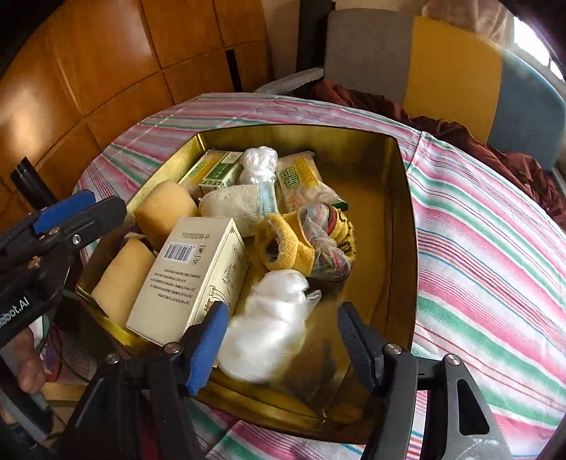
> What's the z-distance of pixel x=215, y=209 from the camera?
around 17.7 centimeters
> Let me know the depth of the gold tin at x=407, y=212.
around 14.8 centimeters
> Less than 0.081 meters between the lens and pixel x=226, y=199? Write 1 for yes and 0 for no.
0
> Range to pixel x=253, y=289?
around 13.8 centimeters
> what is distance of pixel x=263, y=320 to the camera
around 11.9 centimeters
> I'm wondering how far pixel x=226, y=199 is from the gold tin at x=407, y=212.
around 14.9 centimeters
